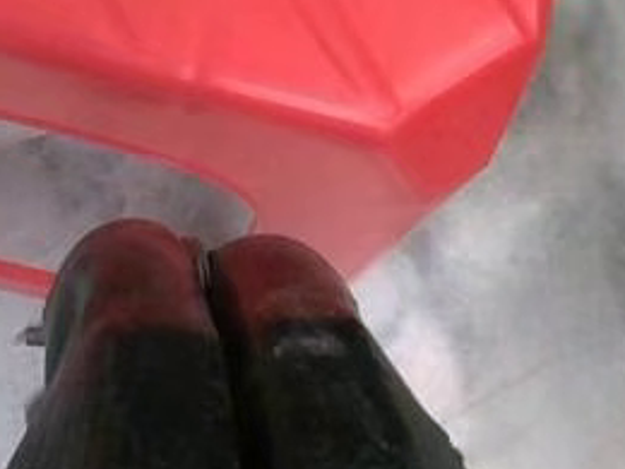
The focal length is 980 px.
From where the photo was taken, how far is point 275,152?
0.846 ft

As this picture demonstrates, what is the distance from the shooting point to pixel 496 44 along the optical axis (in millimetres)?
258

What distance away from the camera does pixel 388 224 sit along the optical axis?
29.9cm

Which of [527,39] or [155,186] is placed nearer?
[527,39]

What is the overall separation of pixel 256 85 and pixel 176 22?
2.5 cm

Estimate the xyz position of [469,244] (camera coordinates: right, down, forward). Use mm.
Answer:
(110, 6, 725)

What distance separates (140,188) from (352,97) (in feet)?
1.404

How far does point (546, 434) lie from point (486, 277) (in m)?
0.118

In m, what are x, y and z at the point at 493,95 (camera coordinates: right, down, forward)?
(0.045, -0.036, 0.259)

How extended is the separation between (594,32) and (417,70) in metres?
0.573

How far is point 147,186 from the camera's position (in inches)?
25.77

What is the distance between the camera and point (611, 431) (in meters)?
0.731

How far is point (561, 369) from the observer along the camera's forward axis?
0.728 m

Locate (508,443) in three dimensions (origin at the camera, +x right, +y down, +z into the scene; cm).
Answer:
(13.5, 14.7, 70.9)

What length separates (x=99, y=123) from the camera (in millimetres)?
258

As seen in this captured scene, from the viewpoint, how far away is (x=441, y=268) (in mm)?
716

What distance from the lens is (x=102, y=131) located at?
26.4 centimetres

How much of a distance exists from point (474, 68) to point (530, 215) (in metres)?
0.500

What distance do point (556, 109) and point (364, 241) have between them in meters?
0.482
